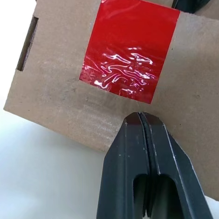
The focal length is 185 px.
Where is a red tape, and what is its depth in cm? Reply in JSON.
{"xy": [129, 46], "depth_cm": 9.9}
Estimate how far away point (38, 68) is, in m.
0.104
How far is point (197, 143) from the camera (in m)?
0.093
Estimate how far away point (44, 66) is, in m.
0.104
